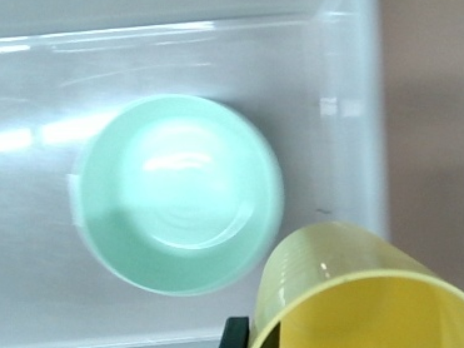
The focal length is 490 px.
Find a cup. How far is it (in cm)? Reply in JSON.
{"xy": [179, 204], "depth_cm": 33.2}
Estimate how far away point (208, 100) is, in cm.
31.6
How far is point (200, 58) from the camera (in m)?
0.319
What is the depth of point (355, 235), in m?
0.177
